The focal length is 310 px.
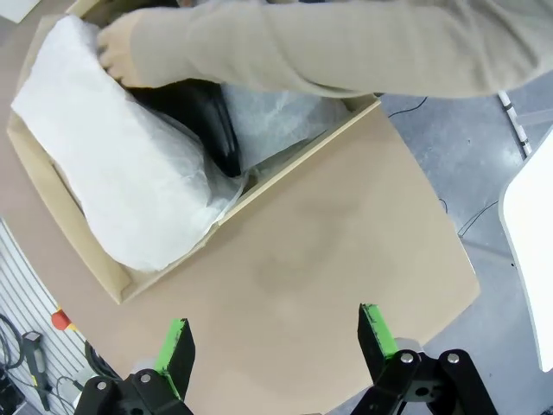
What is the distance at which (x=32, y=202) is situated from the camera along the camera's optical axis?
1.335ft

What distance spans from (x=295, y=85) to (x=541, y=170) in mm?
555

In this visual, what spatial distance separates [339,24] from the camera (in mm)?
175

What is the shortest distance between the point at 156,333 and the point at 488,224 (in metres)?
1.629

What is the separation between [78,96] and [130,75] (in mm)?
90

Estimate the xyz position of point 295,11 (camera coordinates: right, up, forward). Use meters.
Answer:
(0.014, 0.140, 0.185)

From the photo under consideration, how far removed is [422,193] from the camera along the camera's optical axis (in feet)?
1.436

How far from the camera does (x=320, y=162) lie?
1.388ft

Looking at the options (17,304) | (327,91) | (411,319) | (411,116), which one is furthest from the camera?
(411,116)

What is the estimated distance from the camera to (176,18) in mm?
217

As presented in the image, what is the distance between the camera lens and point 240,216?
1.399 feet

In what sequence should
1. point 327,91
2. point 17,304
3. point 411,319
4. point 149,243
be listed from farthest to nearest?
point 17,304
point 411,319
point 149,243
point 327,91

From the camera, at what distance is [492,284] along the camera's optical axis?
1.420 m

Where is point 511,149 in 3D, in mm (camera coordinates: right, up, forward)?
(1301, 369, 1366)

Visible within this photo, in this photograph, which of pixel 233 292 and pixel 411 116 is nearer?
pixel 233 292

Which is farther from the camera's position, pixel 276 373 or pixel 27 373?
pixel 27 373

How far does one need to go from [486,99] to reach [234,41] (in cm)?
169.2

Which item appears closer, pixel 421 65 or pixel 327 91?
pixel 421 65

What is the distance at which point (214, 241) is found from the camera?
429 mm

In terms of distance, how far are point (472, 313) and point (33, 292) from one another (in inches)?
74.36

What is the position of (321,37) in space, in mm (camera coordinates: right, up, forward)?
(30, 117, 182)

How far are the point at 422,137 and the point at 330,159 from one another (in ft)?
3.753

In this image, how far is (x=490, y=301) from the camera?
143.1cm
